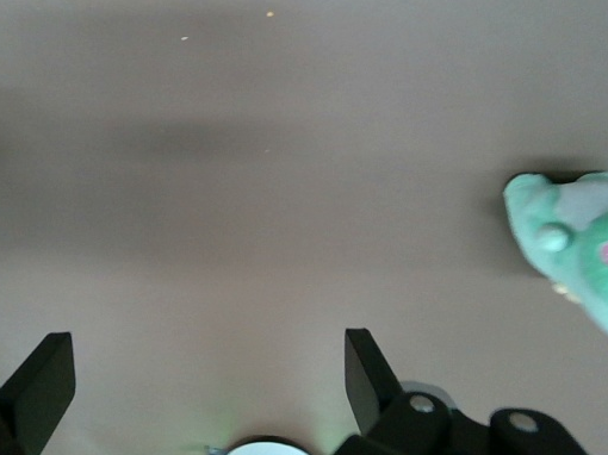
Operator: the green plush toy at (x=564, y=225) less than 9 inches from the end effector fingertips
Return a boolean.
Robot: false
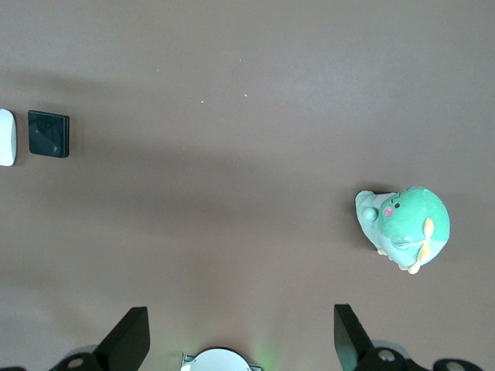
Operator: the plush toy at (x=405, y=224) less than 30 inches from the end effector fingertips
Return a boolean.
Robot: true
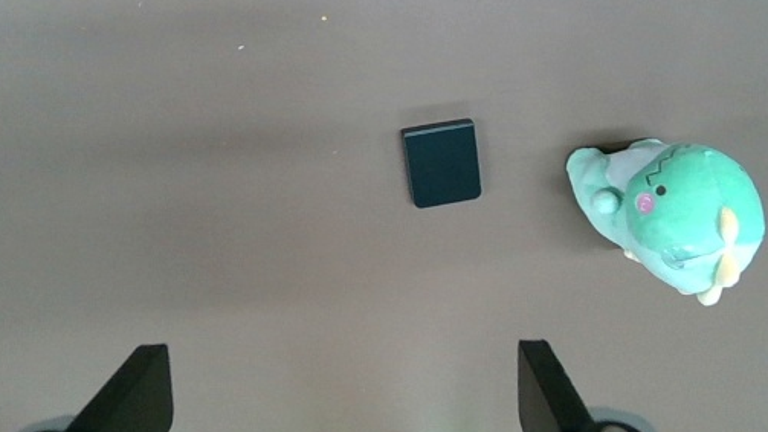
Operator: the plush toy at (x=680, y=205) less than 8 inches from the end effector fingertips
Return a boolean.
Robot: false
